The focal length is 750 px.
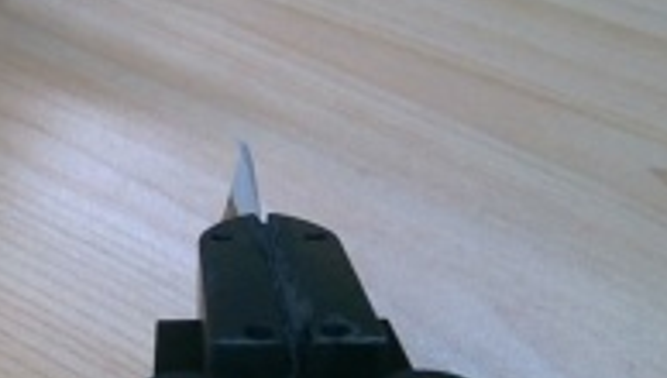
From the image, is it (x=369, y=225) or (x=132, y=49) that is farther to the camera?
(x=132, y=49)

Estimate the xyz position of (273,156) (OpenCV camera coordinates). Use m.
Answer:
(-0.017, -0.009, 0.206)

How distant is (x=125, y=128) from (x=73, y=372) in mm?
72

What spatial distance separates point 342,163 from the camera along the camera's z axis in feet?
0.677

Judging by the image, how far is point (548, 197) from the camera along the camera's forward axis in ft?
0.674

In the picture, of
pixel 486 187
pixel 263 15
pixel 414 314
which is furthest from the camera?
pixel 263 15

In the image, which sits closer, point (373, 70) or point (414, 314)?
point (414, 314)

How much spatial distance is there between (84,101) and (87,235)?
1.79 inches

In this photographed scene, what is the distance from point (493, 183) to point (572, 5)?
72mm

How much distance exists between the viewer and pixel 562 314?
18.8 cm

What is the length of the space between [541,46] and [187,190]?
0.369 feet

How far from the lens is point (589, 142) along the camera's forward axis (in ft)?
0.708

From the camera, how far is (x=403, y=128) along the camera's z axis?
21.4cm

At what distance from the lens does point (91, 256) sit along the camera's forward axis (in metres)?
0.185

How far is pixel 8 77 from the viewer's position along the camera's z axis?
21.4cm

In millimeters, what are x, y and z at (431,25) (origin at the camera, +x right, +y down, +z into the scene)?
(28, -49, 236)

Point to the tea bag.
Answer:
(242, 180)

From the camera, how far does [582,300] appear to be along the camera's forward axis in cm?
19.1
